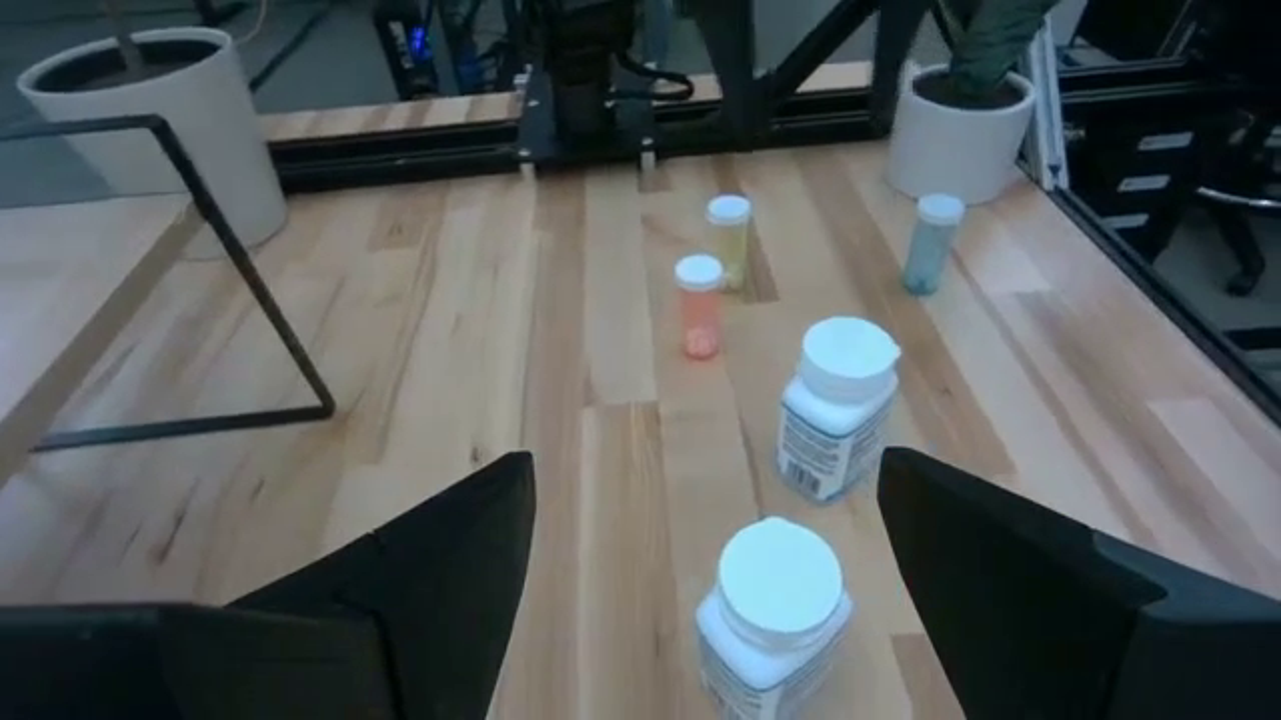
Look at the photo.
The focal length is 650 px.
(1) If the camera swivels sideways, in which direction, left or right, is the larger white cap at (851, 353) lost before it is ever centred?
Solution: left
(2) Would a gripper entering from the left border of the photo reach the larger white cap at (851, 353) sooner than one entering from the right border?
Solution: no
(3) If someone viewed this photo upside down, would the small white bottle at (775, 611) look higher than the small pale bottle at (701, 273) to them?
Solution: yes
